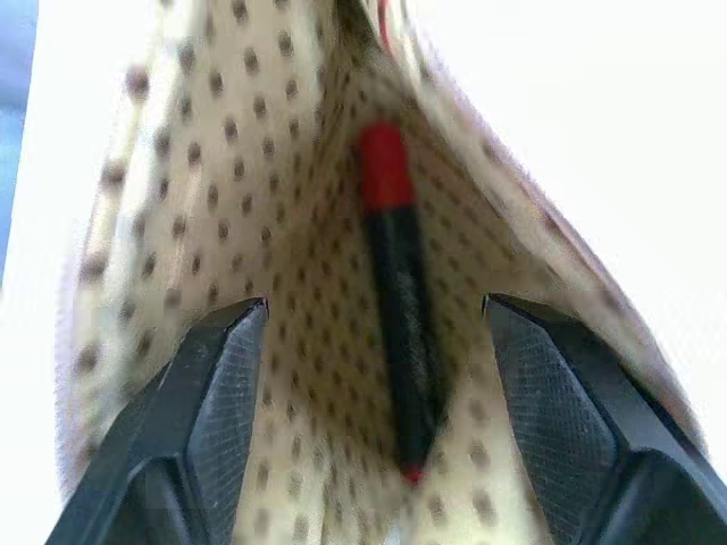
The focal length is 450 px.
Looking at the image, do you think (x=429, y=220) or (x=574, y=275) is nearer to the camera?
(x=574, y=275)

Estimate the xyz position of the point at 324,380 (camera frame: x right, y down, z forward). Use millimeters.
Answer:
(-10, 33, 135)

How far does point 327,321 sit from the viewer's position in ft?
0.425

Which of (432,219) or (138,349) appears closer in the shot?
(138,349)

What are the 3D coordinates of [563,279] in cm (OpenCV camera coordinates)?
(3.1, 0.1, 6.7)

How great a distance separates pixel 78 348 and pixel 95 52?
0.049 meters

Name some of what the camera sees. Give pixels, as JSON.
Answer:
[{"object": "dark marker", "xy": [394, 295]}]

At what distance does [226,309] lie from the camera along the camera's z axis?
0.076 meters

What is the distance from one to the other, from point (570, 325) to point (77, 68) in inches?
3.56

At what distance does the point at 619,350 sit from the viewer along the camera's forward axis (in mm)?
63

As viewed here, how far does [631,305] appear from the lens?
6.2 cm

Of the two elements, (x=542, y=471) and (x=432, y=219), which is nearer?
(x=542, y=471)

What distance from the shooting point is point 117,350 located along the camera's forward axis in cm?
6.7

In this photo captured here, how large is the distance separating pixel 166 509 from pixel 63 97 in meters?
0.067

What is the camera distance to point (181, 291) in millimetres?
81

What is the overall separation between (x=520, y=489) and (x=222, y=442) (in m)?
0.051

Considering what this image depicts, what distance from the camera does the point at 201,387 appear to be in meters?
0.060

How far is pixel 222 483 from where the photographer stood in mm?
63
